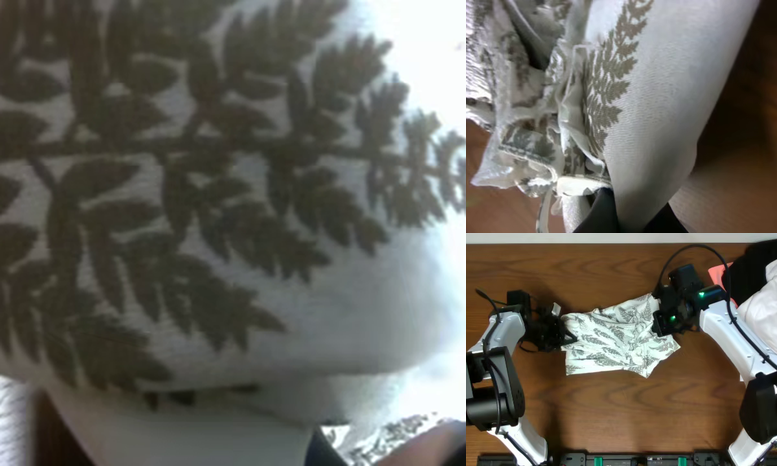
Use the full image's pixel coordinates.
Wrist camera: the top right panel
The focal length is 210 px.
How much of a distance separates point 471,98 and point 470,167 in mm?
147

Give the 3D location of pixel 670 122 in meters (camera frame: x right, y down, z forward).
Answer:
(0.016, 0.002, 0.070)

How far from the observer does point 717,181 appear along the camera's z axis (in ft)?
0.636

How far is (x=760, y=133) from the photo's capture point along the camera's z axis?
17.4cm

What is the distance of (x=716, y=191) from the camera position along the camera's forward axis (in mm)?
196

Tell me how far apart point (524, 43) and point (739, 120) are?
0.216 metres

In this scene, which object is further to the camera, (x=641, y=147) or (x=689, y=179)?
(x=689, y=179)

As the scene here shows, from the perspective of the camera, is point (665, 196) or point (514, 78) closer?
point (665, 196)

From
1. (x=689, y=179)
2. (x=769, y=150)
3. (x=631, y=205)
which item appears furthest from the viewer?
(x=689, y=179)

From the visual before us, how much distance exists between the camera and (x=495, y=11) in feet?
0.677

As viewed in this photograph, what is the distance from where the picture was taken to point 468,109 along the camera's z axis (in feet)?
0.812

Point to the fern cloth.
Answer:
(641,116)

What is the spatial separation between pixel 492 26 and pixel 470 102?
9.5 centimetres

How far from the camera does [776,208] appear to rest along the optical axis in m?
0.178

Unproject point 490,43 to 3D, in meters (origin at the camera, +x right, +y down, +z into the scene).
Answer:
(-0.125, -0.069, 0.205)

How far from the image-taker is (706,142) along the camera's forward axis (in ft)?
0.634

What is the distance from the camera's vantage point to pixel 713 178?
19.5 cm

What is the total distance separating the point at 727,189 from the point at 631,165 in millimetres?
162
